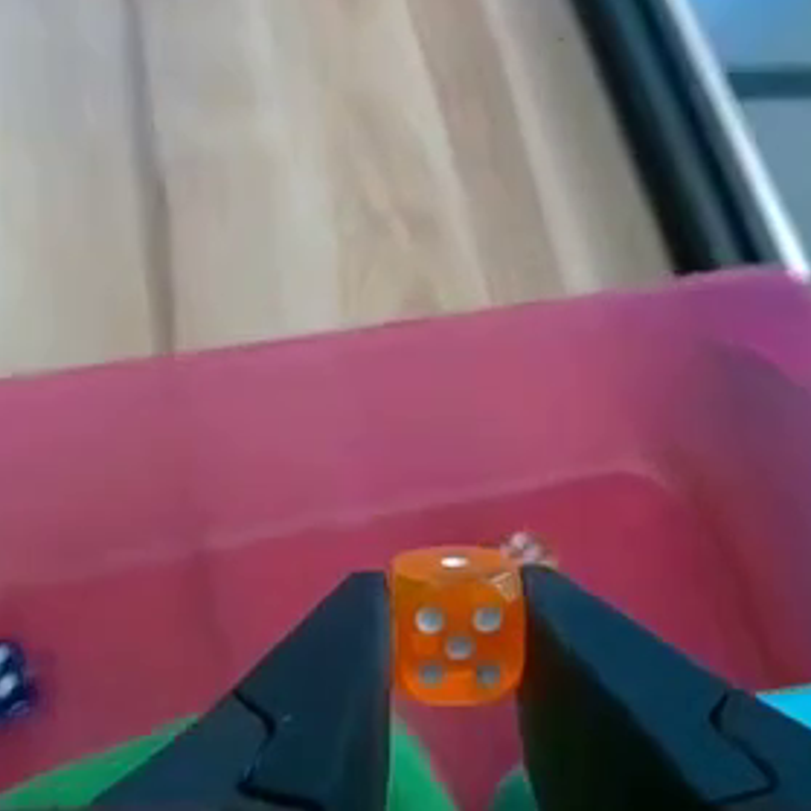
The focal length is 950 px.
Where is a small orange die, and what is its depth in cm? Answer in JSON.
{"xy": [454, 623], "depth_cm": 9.9}
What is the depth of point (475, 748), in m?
0.197
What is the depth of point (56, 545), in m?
0.191
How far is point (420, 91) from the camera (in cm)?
27.9
